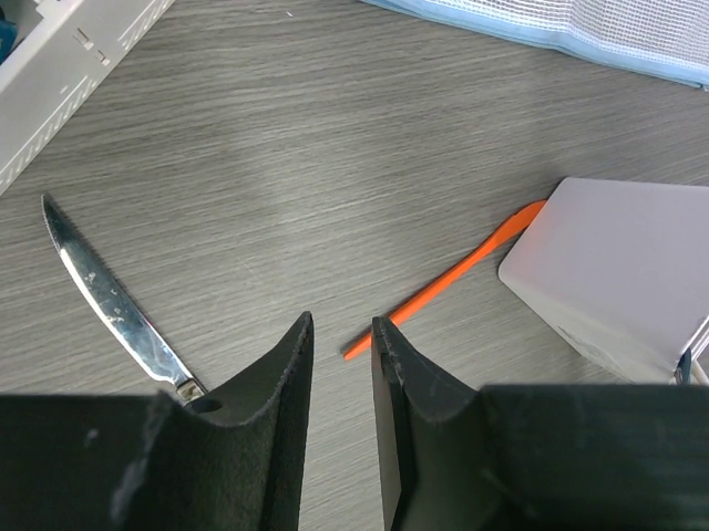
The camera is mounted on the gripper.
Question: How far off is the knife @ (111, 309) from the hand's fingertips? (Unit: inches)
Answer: I estimate 5.8 inches.

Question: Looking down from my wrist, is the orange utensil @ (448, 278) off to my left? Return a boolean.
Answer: false

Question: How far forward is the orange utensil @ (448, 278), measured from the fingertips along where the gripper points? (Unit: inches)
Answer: 4.0 inches from the fingertips.

